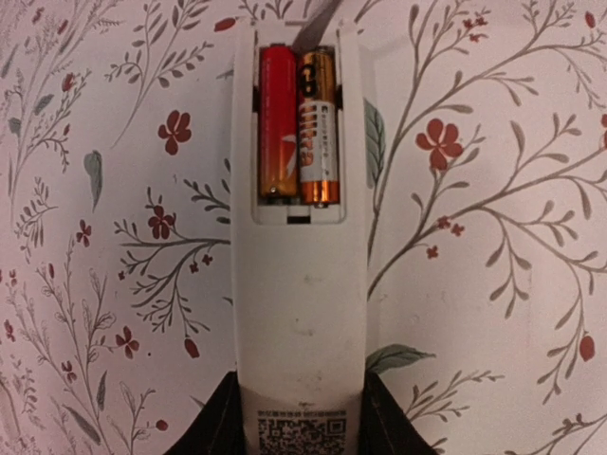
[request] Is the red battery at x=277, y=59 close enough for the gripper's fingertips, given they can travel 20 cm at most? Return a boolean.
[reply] true
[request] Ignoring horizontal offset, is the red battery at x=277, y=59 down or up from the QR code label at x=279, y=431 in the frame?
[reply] up
